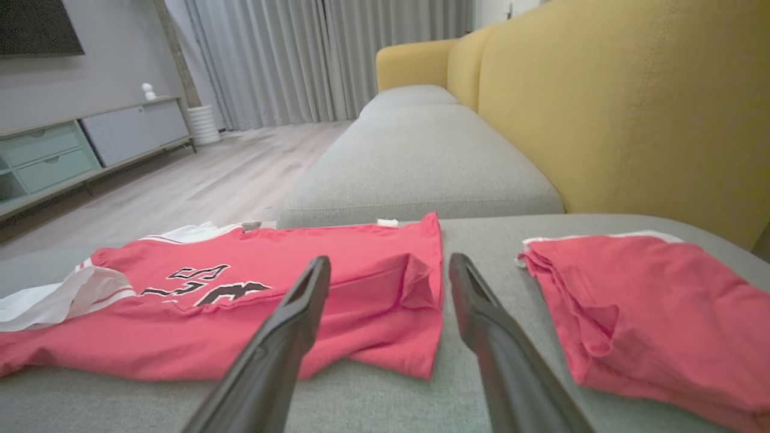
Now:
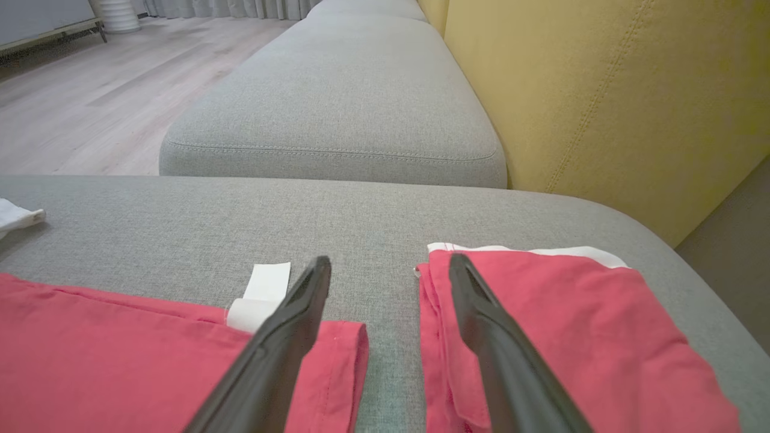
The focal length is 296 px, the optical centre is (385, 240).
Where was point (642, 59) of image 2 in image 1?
[661, 99]
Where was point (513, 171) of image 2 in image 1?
[568, 204]
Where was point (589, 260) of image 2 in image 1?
[652, 237]
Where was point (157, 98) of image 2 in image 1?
[242, 190]
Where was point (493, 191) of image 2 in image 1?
[558, 214]
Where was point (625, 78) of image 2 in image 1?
[650, 115]
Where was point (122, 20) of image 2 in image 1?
[207, 135]
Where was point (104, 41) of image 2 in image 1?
[195, 152]
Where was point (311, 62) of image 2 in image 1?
[381, 144]
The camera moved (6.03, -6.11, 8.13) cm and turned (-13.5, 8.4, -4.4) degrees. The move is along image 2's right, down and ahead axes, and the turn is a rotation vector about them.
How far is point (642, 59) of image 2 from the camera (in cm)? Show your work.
Match in image 1: (661, 99)
Lens distortion: too large to triangulate
Estimated depth ≈ 30.0 cm
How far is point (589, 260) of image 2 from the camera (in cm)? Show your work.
Match in image 1: (652, 237)
Lens distortion: small
Without the rotation = (652, 237) rotated by (13.5, -8.4, 4.4) degrees = (589, 187)
Disparity in y = 187 − 260 = -73 px
Pixels from centre = 187 − 240 = -53 px
Depth = (focal length × move down − pixels from centre × move ahead) / disparity = (296 × (-6.11) − (-53) × 8.13) / (-73) = (-1808.56 − (-430.89)) / (-73) = -1377.67 / (-73) = 18.9 cm
